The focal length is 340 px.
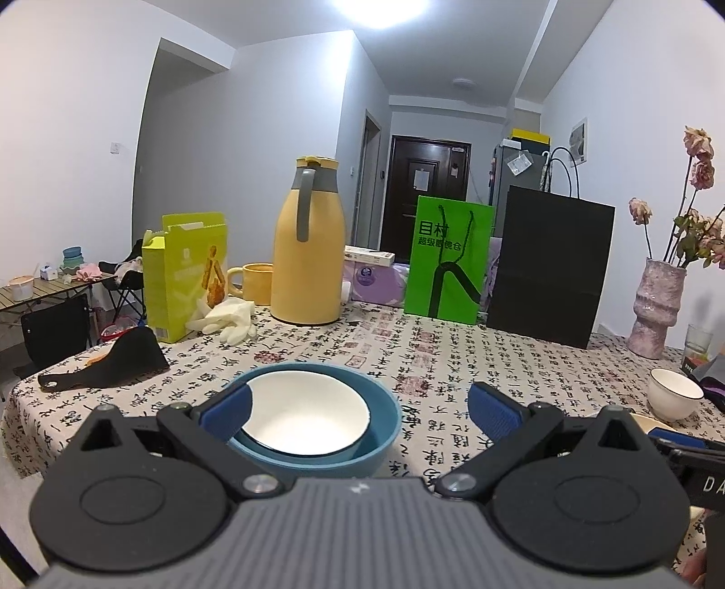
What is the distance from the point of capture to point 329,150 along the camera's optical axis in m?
2.933

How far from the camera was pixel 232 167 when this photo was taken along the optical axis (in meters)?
3.173

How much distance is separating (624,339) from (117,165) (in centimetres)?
330.3

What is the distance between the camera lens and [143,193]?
3512 millimetres

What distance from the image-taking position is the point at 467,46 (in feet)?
8.549

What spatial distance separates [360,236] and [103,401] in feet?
14.122

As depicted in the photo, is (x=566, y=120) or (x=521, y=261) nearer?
(x=521, y=261)

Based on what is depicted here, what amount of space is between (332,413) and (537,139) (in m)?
3.730

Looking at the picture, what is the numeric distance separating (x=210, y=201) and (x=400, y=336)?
3361 millimetres

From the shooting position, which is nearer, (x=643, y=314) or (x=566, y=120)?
(x=643, y=314)

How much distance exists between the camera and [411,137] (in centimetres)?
485.7

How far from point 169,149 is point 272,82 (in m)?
1.510

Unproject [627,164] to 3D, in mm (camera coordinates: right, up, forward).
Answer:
(1474, 758, 1319)

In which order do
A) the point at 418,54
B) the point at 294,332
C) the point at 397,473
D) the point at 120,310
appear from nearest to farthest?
the point at 397,473 → the point at 294,332 → the point at 120,310 → the point at 418,54

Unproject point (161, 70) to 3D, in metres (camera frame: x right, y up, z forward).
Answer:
(-2.471, 2.866, 2.893)

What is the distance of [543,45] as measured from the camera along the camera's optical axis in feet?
6.300

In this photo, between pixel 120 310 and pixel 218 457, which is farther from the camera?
pixel 120 310

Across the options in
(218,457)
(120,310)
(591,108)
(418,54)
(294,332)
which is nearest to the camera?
(218,457)

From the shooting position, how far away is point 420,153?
492.2cm

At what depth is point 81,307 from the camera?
1.076 meters

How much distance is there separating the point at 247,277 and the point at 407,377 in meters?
0.448

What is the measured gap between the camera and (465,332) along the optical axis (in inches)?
28.55

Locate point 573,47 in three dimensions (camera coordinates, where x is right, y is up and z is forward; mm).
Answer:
(1748, 2087, 1756)
